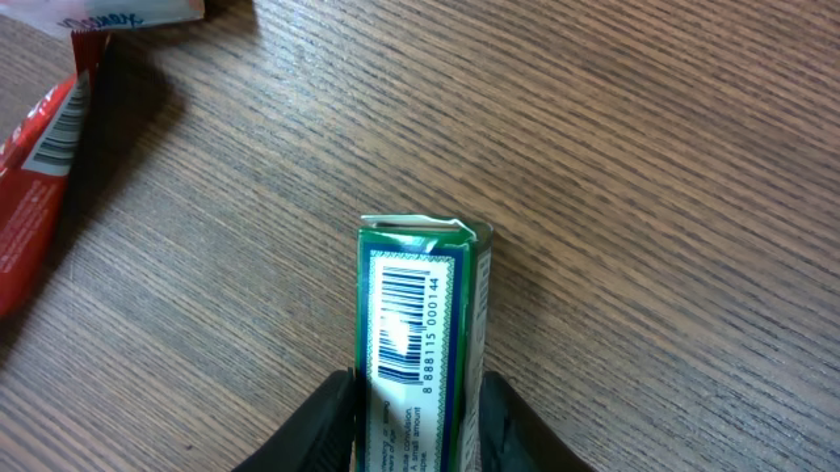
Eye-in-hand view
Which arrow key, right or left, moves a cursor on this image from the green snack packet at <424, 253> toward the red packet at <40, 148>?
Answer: left
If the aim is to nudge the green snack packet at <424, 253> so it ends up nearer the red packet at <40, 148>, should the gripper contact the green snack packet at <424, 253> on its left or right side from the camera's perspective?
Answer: right
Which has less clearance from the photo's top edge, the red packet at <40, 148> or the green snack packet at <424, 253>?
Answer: the red packet
